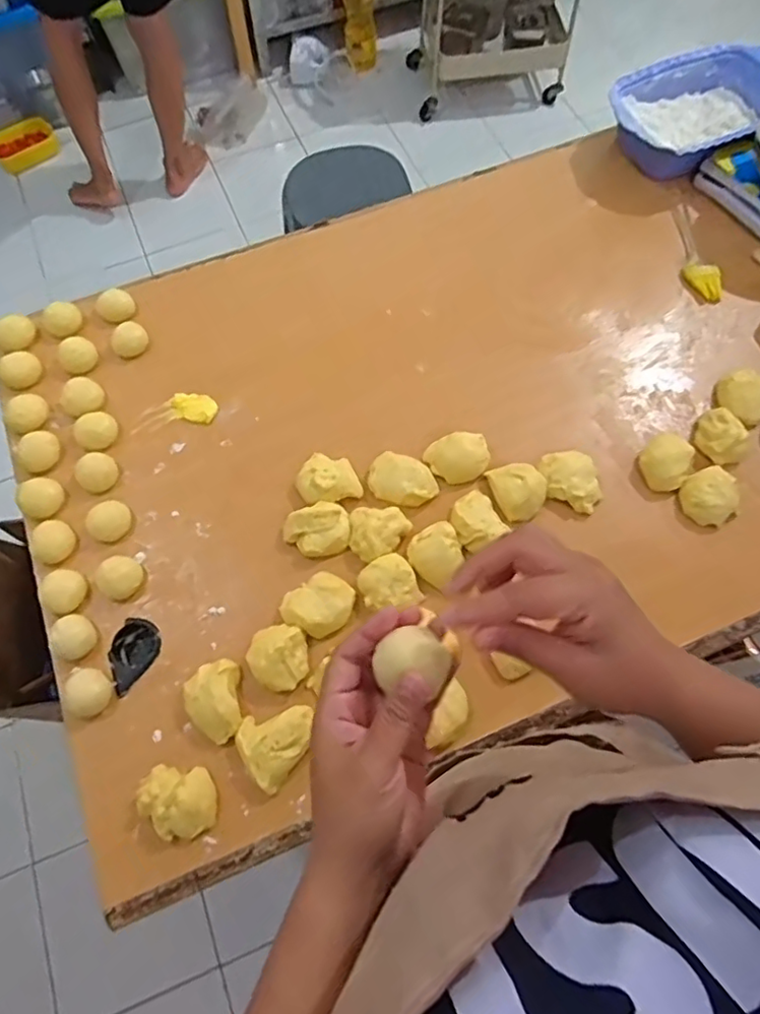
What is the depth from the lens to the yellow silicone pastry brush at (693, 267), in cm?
82.3
